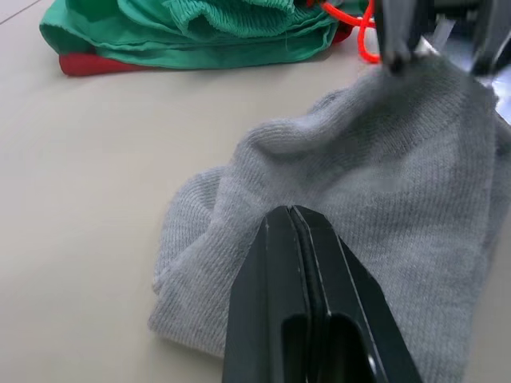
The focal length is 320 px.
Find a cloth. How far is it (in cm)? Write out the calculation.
Location: (176, 33)
Edges: (42, 34), (334, 34)
Apparent size = 334 - 42 = 292 px
Actual size ≈ 21.4 cm
Depth = focal length · actual size / apparent size = 320 · 21.4 / 292 = 23.5 cm
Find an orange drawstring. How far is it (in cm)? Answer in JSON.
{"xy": [334, 12], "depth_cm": 23.6}
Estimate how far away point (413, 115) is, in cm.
10.1
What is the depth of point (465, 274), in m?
0.081
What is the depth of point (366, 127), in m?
0.108
